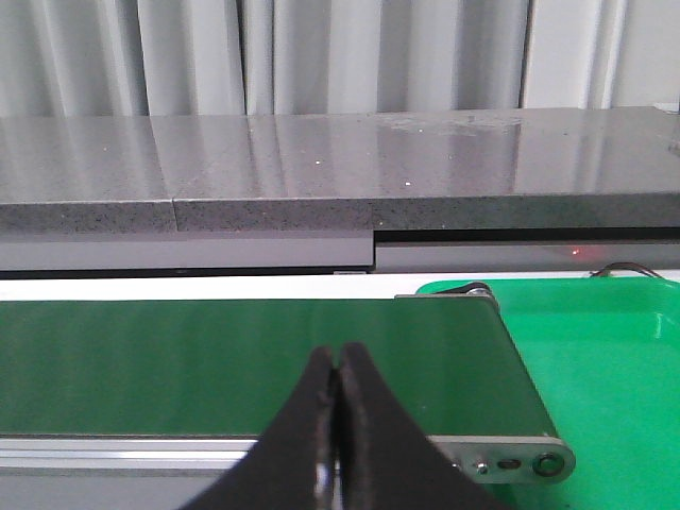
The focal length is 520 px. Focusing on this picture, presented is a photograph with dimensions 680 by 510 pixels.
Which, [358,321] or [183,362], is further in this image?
[358,321]

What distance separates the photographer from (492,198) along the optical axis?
57.1 centimetres

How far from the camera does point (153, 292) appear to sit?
0.59 meters

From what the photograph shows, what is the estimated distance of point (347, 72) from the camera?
110.9 cm

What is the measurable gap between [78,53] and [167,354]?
0.99 meters

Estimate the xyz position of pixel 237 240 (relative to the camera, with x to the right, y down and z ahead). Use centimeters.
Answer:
(-11.6, -0.2, 61.0)

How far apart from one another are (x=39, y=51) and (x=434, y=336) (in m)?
1.15

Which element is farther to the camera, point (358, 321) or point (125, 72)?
point (125, 72)

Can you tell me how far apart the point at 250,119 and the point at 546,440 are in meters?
0.92

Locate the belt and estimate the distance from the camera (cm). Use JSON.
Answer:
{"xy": [245, 356], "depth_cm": 34.5}

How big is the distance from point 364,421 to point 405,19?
3.650 ft

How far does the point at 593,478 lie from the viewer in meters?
0.33

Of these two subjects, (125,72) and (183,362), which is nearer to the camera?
(183,362)

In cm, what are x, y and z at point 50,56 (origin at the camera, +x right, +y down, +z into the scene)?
(-60.8, -39.5, 112.3)

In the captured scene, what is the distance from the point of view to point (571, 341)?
477mm

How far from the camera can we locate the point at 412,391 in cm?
30.7

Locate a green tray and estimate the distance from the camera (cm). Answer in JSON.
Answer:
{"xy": [606, 362], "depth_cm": 44.3}

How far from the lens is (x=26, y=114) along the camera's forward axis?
1169 mm

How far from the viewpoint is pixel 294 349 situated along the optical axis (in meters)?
0.35
